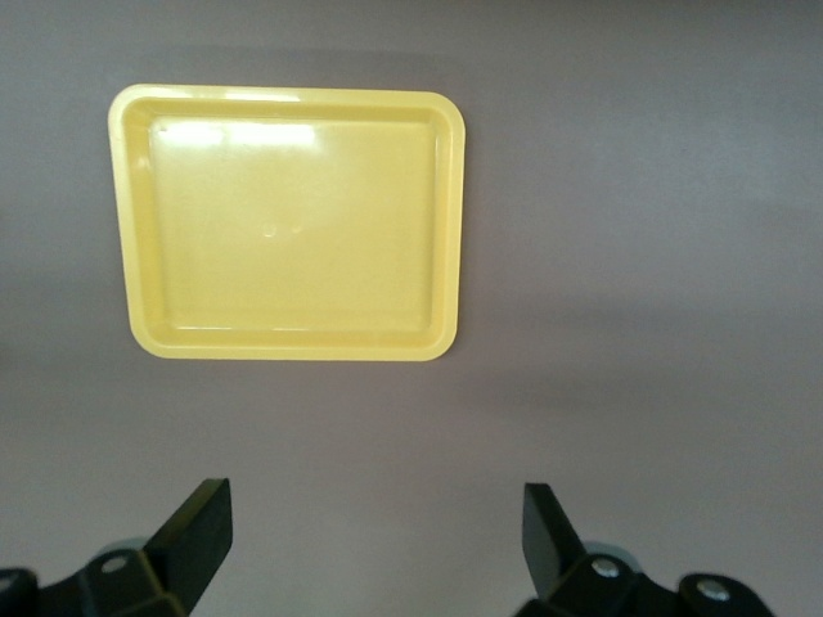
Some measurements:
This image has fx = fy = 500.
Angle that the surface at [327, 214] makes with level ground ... 1°
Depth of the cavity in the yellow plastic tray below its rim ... 2.8 centimeters
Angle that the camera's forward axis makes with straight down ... 13°
